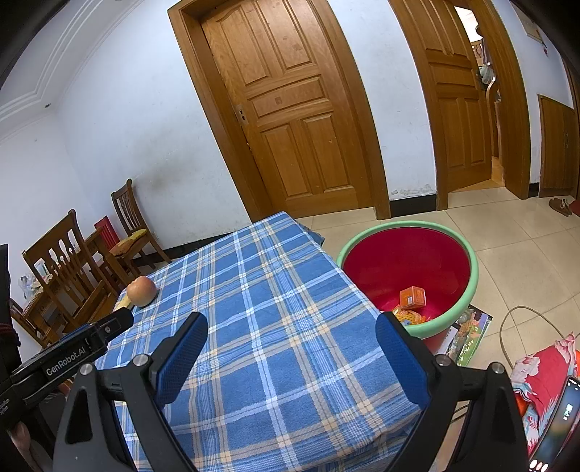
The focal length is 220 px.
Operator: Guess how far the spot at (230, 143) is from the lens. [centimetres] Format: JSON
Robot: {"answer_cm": 128.5}
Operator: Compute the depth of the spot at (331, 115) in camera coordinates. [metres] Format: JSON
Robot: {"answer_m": 1.253}
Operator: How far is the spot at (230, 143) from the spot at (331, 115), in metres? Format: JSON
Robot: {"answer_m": 0.694}
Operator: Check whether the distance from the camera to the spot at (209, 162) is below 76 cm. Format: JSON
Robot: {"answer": false}
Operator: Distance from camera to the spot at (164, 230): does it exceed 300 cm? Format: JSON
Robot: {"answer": false}
